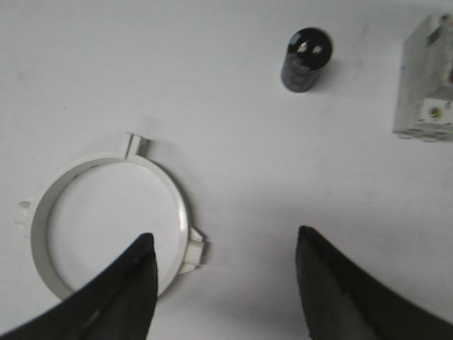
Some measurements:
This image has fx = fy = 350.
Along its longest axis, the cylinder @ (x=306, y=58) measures 5.2cm.
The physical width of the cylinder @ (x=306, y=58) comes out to 2.6cm.
